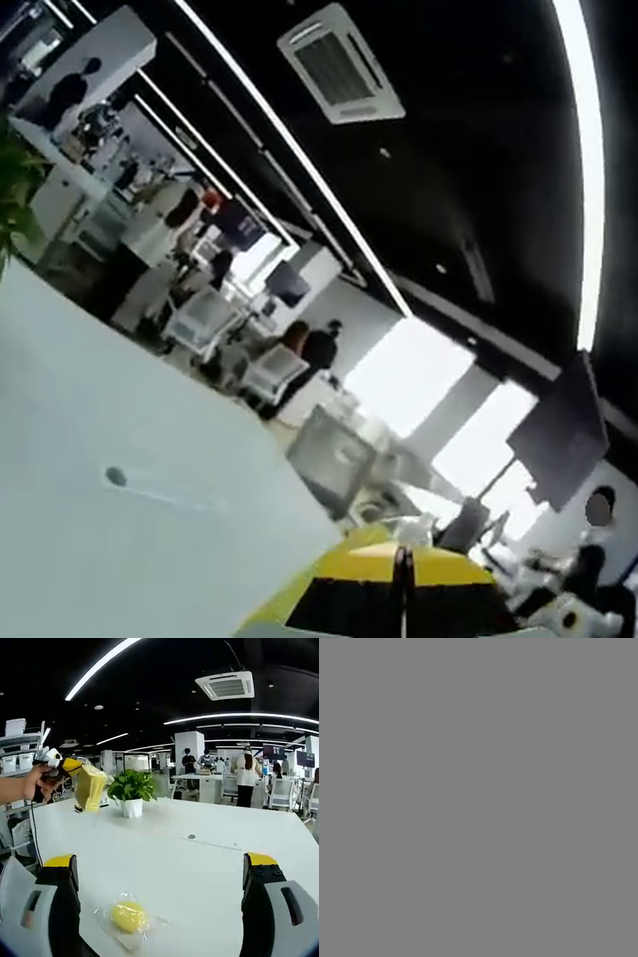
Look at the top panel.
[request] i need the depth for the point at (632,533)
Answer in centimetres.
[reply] 222.3 centimetres
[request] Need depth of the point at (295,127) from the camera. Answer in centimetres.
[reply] 382.2 centimetres
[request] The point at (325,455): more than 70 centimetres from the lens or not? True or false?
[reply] true
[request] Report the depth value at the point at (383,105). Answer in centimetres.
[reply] 191.7 centimetres
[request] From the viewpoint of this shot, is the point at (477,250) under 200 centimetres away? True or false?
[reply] false
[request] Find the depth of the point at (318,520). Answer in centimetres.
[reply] 86.9 centimetres
